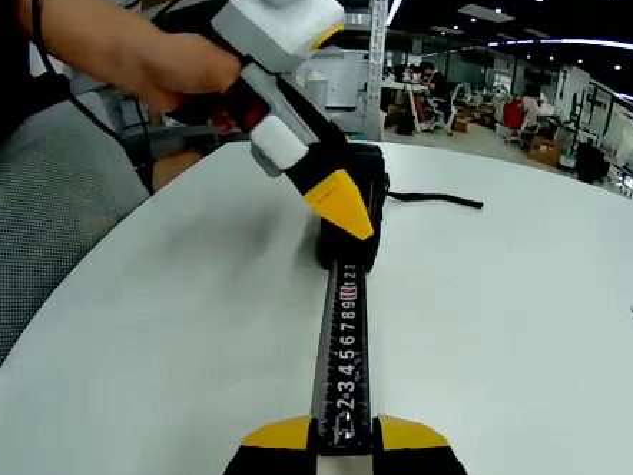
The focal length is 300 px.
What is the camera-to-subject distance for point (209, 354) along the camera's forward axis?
16.1cm

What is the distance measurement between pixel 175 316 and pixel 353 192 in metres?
0.145

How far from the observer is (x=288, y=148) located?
182mm

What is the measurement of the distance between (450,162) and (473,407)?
0.440 m

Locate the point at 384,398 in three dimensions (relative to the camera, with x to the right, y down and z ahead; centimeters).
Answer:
(3.3, 8.1, 13.4)

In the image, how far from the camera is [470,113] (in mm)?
4683

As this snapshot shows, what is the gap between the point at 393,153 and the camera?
491 millimetres

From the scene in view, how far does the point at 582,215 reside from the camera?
33.4 centimetres

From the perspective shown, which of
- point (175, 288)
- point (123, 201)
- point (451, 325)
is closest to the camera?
point (451, 325)

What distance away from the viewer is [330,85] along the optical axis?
3.600 ft

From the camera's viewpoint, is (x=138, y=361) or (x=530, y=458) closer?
(x=530, y=458)

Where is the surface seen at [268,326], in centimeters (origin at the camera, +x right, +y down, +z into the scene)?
(-3.0, 5.4, 17.9)

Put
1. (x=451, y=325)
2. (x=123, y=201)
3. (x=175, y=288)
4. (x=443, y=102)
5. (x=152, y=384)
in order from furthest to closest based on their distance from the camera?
(x=443, y=102), (x=123, y=201), (x=175, y=288), (x=451, y=325), (x=152, y=384)

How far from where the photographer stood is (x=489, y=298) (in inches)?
7.59

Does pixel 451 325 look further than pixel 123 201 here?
No

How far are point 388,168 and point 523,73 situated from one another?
6.478m

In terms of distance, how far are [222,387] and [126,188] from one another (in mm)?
337

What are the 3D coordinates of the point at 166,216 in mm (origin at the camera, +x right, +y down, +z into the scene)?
(-171, -27, 316)

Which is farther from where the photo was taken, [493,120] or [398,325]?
[493,120]

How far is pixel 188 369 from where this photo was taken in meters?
0.150

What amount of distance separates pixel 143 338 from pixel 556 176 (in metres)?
0.730

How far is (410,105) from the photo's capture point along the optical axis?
371.5cm

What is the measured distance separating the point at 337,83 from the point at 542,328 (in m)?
1.152
